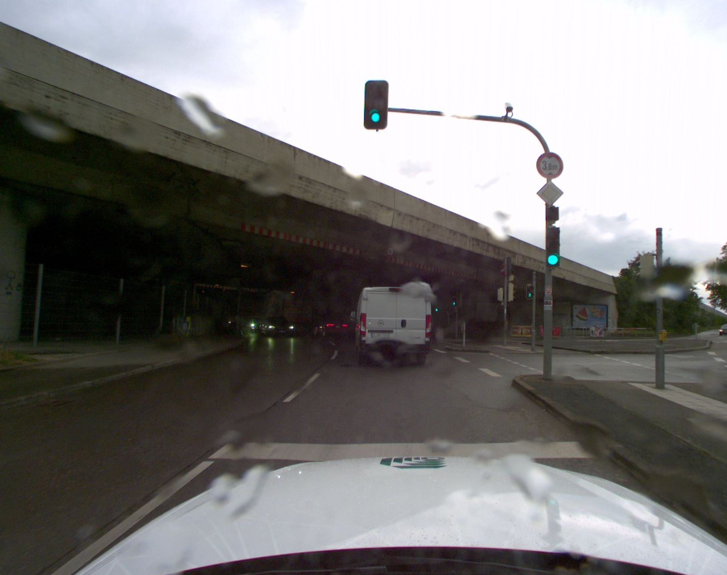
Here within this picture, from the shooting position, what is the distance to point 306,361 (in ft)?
40.1

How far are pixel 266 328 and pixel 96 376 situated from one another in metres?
20.8

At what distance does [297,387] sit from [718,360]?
14.0m

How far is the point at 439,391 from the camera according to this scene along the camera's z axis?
7.23 metres

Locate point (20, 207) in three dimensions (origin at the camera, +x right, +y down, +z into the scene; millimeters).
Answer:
(-9738, -2246, 12660)

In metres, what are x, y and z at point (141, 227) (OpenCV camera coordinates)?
(-8.48, -2.26, 16.53)

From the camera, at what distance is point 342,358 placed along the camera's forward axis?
12.7m

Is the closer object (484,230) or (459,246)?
(459,246)

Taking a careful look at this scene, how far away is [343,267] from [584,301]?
1187 inches

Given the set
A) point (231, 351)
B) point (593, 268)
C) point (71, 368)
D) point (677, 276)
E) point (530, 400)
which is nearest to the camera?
point (530, 400)

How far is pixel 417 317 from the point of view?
10631mm

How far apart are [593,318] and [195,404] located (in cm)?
4364

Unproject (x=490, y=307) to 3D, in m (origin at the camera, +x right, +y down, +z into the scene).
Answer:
(14.48, 2.17, 42.84)

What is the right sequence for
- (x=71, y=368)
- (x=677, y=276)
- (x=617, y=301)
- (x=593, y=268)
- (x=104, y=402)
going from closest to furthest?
1. (x=104, y=402)
2. (x=71, y=368)
3. (x=593, y=268)
4. (x=617, y=301)
5. (x=677, y=276)

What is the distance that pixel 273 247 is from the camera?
19.0 metres

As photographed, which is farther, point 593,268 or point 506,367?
point 593,268

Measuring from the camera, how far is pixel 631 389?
7.01m

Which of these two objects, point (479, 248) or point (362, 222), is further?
point (479, 248)

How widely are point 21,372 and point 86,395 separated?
236 cm

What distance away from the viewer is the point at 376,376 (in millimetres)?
9192

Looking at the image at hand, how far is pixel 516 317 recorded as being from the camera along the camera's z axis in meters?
42.1

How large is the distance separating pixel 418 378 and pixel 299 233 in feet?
34.3

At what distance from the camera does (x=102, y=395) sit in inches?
294
